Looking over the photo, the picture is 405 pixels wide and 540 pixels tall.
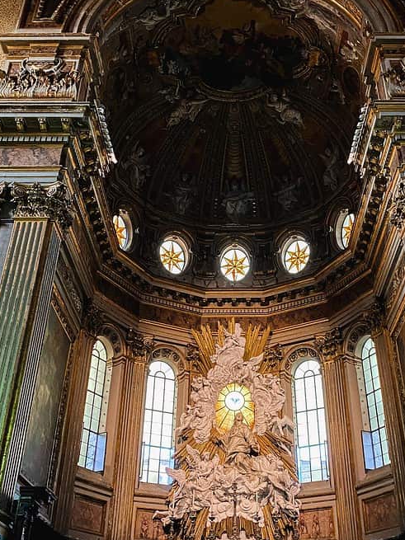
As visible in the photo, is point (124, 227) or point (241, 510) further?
point (124, 227)

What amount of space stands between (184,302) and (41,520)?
1040 cm

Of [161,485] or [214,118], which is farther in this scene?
[214,118]

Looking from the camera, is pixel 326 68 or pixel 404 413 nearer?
pixel 404 413

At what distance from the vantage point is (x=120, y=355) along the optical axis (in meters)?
21.4

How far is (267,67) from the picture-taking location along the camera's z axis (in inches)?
892

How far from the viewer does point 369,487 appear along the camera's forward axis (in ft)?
62.3

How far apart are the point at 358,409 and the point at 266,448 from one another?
3.13 m

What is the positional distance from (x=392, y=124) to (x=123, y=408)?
36.7ft

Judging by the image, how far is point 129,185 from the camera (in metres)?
23.6

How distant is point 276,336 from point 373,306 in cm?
402

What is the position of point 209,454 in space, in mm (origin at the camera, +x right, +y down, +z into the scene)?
(207, 4862, 18678)

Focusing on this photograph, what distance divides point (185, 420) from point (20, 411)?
7.76 metres

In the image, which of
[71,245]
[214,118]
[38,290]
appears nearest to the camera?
[38,290]

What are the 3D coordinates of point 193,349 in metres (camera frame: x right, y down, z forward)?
(-0.28, 2.58, 22.74)

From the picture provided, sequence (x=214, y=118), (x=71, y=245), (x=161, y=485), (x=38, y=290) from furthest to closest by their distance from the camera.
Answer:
(x=214, y=118) → (x=161, y=485) → (x=71, y=245) → (x=38, y=290)

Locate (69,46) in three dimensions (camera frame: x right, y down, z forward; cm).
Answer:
(-327, -550, 1702)

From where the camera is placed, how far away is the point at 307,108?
75.7ft

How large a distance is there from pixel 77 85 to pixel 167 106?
742 cm

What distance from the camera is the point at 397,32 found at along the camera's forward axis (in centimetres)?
1700

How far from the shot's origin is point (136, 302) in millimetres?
22498

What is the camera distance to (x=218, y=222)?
25.6 m

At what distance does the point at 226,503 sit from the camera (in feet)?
57.4
